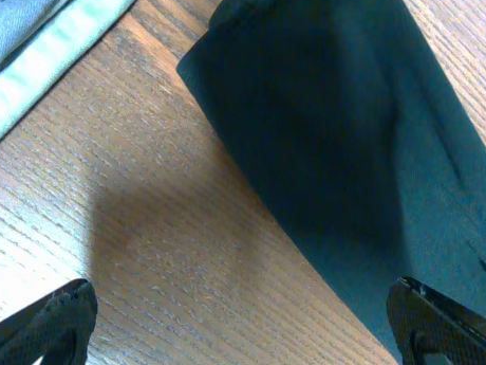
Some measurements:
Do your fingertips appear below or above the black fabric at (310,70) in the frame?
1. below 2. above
1
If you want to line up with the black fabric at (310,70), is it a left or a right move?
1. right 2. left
1
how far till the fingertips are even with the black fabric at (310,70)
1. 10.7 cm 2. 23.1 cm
1
